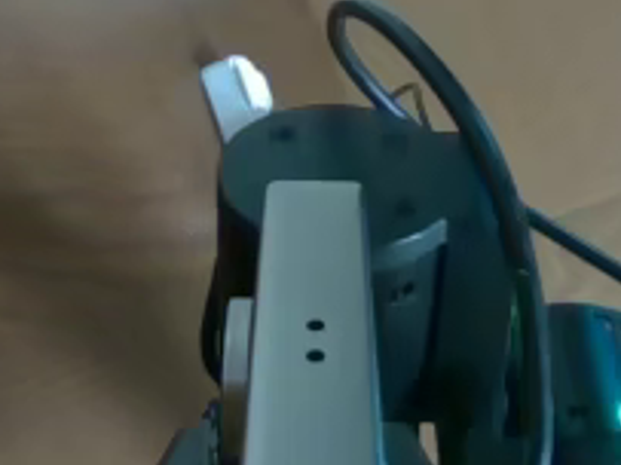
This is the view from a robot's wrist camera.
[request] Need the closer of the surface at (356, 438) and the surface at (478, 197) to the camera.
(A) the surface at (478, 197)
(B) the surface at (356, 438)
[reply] (B) the surface at (356, 438)
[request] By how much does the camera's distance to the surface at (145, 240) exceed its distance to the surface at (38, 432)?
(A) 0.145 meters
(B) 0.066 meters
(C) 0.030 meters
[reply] (A) 0.145 meters
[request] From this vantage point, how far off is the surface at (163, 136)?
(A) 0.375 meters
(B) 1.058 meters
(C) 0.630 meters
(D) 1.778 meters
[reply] (C) 0.630 meters
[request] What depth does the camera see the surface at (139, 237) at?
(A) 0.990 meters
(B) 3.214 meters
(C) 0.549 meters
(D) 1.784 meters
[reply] (C) 0.549 meters
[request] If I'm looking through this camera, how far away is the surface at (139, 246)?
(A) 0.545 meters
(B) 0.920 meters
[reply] (A) 0.545 meters
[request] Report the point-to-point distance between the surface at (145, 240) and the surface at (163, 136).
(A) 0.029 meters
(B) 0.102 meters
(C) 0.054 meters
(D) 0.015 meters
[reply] (B) 0.102 meters
